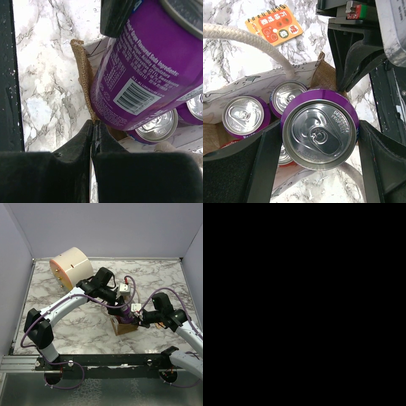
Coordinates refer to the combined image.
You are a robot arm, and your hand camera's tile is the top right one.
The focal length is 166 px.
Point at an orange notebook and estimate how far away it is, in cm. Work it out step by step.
Location: (274, 24)
Opposite edges: (266, 11), (281, 43)
Size in the image = √((281 - 266)² + (43 - 11)²) = 35 px
Real size ≈ 8.2 cm
Distance from the camera = focal length · real size / size in the image = 166 · 8.2 / 35 = 38.9 cm
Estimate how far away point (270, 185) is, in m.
0.112
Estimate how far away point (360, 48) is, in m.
0.126
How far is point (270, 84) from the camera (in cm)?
24.7
